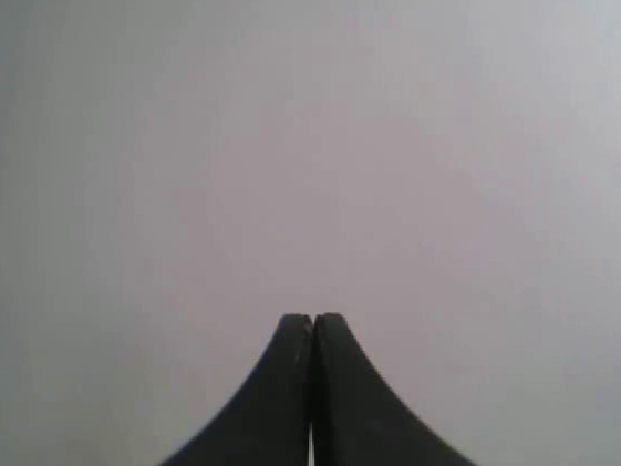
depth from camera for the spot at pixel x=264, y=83 About 37.4cm from the camera.
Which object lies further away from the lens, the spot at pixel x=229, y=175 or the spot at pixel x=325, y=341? Probably the spot at pixel x=229, y=175.
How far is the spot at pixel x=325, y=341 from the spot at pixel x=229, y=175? Close to 28.6cm.
